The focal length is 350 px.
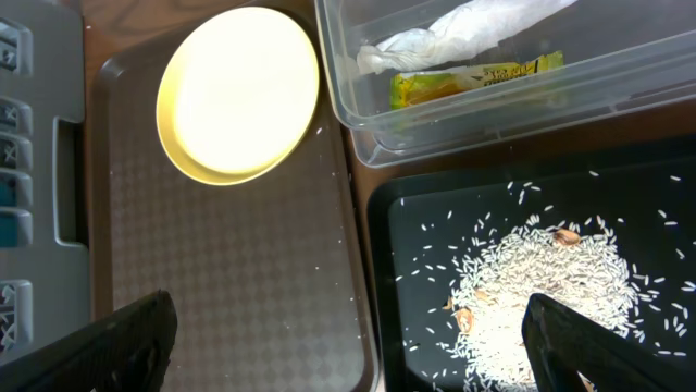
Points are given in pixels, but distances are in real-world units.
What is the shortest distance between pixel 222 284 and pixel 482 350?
239 mm

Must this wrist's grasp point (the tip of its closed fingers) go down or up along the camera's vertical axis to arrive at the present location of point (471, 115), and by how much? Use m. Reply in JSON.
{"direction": "up", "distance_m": 0.096}

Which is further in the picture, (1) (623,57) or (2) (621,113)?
(2) (621,113)

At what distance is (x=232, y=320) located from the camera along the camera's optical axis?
335 mm

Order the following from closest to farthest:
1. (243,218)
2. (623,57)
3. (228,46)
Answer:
(623,57) < (243,218) < (228,46)

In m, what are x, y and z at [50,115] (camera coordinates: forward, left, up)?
(0.397, 0.334, 0.089)

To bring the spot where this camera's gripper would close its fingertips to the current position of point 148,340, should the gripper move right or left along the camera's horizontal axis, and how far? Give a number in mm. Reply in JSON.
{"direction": "left", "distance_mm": 46}

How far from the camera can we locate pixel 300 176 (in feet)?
1.10

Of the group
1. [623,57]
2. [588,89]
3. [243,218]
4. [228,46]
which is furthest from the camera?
[228,46]

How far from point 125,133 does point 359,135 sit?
0.28 meters

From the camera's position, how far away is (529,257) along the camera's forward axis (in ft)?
0.88

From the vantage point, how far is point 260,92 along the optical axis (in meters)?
0.36

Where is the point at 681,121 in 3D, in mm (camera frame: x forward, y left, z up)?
(253, -243, 53)

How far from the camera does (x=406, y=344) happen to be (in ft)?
0.94

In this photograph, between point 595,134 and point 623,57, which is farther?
point 595,134

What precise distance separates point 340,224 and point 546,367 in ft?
0.79

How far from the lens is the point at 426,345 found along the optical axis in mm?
282

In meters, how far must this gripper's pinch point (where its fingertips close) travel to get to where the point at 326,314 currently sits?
0.23

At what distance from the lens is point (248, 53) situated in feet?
1.20

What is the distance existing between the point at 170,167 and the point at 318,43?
0.20 meters

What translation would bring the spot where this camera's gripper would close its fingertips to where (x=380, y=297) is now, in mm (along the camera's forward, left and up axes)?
(197, -29, -51)

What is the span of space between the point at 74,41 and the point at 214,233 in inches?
12.96

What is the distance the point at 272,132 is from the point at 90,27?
12.81 inches

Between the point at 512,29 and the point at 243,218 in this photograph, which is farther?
the point at 243,218

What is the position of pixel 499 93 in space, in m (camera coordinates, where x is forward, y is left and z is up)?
(0.204, -0.090, 0.059)

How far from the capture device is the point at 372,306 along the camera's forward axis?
29.9 cm

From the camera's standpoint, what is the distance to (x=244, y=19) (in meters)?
0.36
